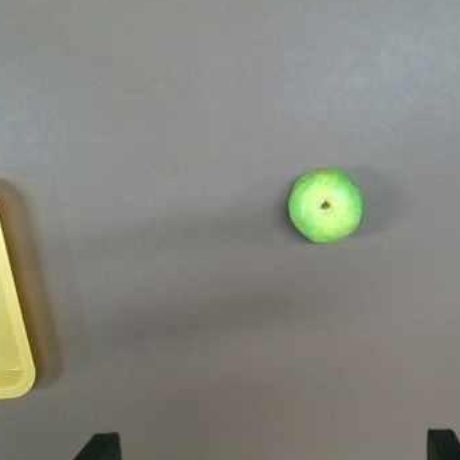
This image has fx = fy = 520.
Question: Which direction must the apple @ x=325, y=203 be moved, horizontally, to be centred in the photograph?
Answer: left

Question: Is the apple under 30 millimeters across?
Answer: no

